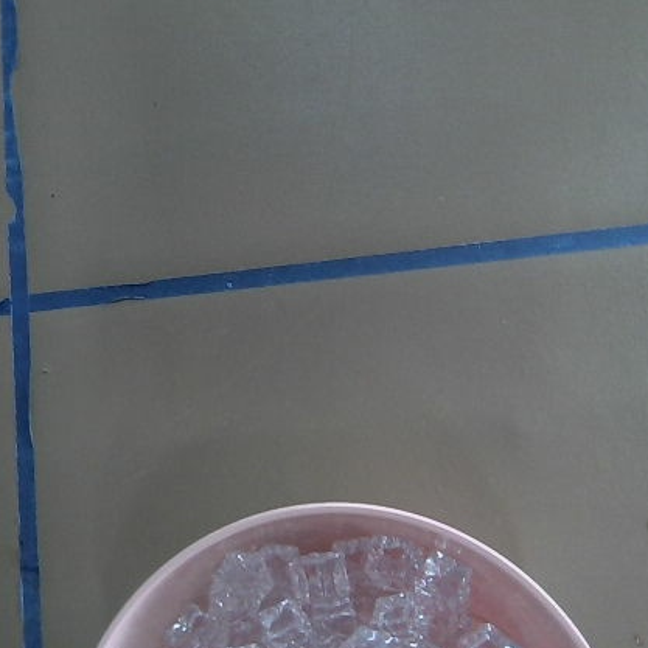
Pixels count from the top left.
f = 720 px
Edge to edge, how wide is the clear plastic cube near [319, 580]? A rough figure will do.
My estimate is 24 mm.
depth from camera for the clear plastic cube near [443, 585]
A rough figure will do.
305 mm or so.
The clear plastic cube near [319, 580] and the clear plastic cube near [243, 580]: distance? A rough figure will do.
Straight line: 33 mm.
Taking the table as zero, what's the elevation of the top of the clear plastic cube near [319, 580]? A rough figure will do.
Its top is 48 mm up.
